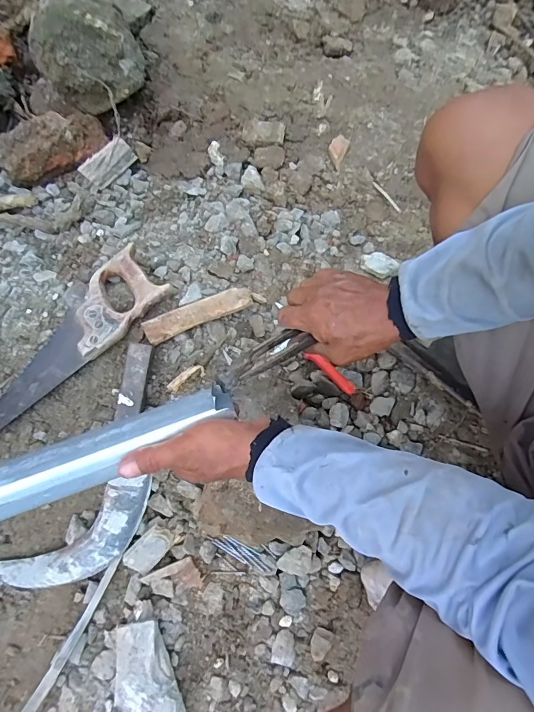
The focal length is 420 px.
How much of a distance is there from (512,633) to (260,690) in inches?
16.43

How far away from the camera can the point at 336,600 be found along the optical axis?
558 mm

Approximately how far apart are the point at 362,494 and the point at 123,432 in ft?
0.69

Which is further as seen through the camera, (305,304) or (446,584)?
(305,304)

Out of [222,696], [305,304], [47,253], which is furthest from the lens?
[47,253]

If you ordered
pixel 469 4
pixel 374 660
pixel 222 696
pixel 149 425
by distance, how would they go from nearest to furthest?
pixel 374 660
pixel 149 425
pixel 222 696
pixel 469 4

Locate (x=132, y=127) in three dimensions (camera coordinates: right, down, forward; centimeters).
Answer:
(-26.8, -45.3, 83.6)

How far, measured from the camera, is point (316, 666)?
1.757 feet

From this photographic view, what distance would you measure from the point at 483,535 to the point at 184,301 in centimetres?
49.7

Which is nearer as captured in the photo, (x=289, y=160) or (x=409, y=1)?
(x=289, y=160)

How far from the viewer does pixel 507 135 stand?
1.085ft

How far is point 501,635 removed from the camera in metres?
0.24

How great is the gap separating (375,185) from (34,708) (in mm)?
929

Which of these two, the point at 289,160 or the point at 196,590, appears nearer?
the point at 196,590

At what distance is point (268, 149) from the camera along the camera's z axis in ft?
2.57

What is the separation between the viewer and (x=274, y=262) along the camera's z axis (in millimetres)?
685

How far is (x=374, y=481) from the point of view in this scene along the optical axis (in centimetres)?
30.3

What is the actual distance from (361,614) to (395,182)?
710 millimetres

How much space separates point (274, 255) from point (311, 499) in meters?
0.47

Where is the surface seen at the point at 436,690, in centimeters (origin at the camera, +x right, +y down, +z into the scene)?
(9.6, 19.0, 23.2)

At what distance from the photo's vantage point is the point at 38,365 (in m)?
0.58

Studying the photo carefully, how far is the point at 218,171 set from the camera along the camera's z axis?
797 mm

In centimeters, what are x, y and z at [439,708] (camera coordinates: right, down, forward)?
(9.4, 19.3, 22.4)
